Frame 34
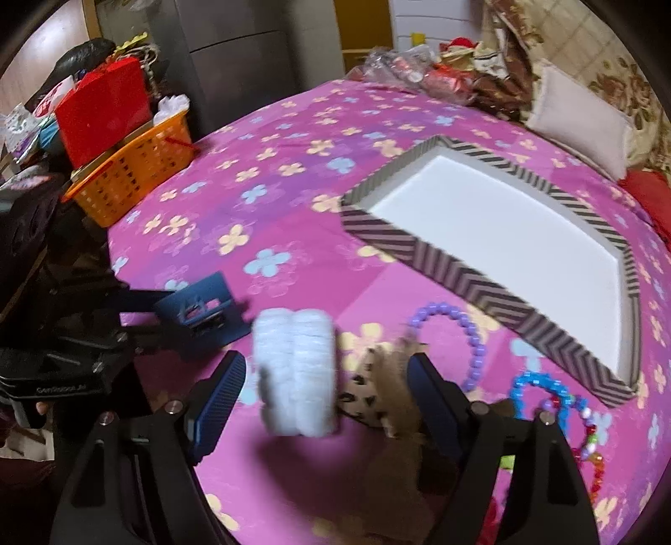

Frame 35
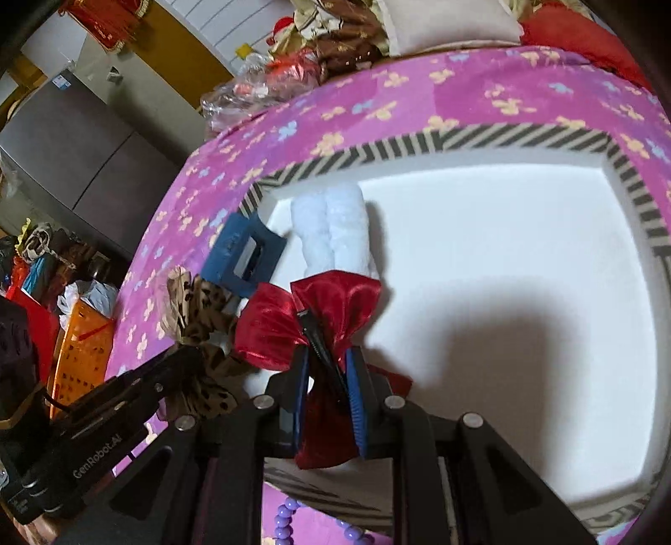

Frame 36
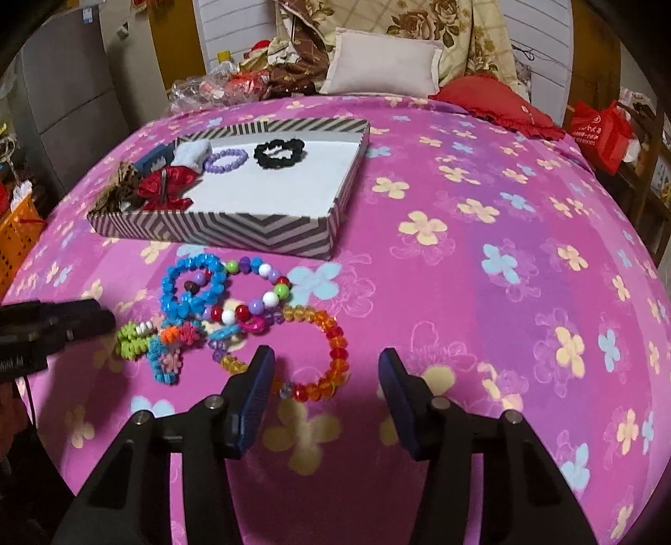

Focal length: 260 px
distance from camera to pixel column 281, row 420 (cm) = 11.6
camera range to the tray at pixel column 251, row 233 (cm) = 17.3
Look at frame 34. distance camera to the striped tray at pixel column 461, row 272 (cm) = 16.6
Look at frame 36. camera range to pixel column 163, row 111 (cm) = 112.6
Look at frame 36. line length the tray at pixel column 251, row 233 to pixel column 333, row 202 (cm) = 6.1
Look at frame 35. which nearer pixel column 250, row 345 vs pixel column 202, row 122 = pixel column 250, row 345
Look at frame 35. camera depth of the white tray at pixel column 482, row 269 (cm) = 12.5
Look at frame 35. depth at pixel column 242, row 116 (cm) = 61.2
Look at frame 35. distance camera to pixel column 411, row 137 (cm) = 15.7
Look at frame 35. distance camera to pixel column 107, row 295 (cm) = 86.5
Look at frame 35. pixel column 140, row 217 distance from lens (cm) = 100.7
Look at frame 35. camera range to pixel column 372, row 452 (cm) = 6.4
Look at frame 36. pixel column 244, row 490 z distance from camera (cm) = 9.2
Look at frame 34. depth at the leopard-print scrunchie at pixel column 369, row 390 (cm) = 15.6
